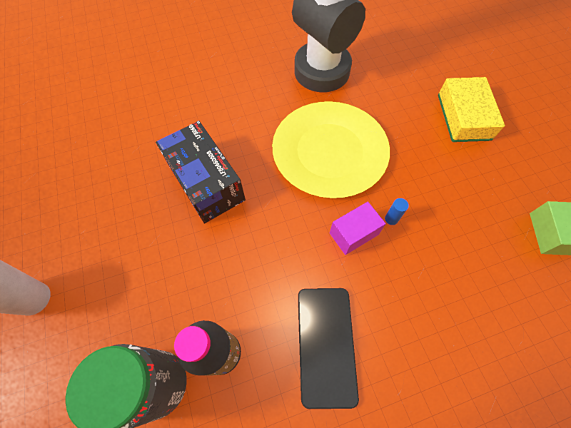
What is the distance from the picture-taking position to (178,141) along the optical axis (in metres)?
0.512

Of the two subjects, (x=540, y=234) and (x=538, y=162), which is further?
(x=538, y=162)

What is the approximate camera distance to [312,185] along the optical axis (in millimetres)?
539

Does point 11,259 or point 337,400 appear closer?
point 337,400

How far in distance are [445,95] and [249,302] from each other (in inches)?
19.25

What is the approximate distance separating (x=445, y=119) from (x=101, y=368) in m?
0.624

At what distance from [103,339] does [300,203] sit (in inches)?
13.21

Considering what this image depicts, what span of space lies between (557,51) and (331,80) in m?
0.474

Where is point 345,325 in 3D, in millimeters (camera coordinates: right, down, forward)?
(79, 148, 452)

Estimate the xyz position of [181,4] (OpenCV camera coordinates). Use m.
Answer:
(-0.230, -0.463, 0.752)

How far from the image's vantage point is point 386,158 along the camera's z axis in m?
0.557

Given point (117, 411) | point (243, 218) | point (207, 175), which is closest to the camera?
point (117, 411)

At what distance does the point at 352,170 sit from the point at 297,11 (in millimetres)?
270

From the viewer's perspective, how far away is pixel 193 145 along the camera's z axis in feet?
1.668

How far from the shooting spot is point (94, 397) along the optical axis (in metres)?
0.306

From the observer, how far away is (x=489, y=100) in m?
0.574

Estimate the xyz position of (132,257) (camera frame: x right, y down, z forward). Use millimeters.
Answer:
(-227, 64, 503)

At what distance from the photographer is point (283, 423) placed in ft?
1.351

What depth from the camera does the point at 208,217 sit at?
1.698 feet

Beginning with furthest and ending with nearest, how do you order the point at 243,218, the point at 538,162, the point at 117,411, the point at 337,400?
the point at 538,162
the point at 243,218
the point at 337,400
the point at 117,411

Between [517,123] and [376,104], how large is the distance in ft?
0.814

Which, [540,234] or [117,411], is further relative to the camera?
[540,234]

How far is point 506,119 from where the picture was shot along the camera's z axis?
23.91 inches
